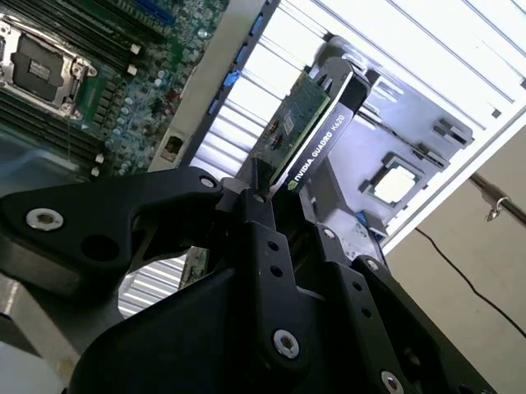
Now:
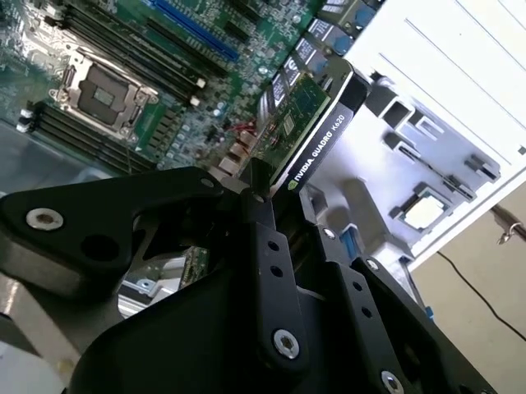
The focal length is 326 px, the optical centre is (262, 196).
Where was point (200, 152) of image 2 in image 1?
[149, 127]
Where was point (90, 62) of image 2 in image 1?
[19, 32]
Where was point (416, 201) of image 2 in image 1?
[384, 173]
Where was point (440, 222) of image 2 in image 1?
[415, 195]
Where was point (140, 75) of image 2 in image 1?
[74, 44]
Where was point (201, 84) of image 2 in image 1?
[136, 51]
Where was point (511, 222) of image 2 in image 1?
[498, 196]
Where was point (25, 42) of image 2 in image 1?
out of view
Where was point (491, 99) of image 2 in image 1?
[456, 57]
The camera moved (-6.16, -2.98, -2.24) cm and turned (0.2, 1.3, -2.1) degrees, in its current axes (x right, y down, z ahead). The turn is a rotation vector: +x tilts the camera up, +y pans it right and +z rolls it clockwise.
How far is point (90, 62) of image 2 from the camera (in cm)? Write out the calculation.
Same point in image 1: (19, 32)
Lens distortion: small
Corrected for the turn = (19, 32) rotated by (-0.2, -1.3, 2.1) degrees = (14, 22)
Shift in x = 14 − 90 = -76 px
Pixels from centre = 14 − 262 = -248 px
Depth = (focal length × move right − pixels from centre × move ahead) / shift = (326 × (-6.16) − (-248) × (-2.24)) / (-76) = (-2008.16 − 555.52) / (-76) = -2563.68 / (-76) = 33.7 cm
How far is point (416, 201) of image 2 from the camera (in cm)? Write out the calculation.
Same point in image 1: (384, 173)
Lens distortion: small
Corrected for the turn = (384, 173) rotated by (-0.2, -1.3, 2.1) degrees = (376, 179)
Shift in x = 376 − 416 = -40 px
Pixels from centre = 376 − 262 = 114 px
Depth = (focal length × move right − pixels from centre × move ahead) / shift = (326 × (-6.16) − 114 × (-2.24)) / (-40) = (-2008.16 − (-255.36)) / (-40) = -1752.8 / (-40) = 43.8 cm
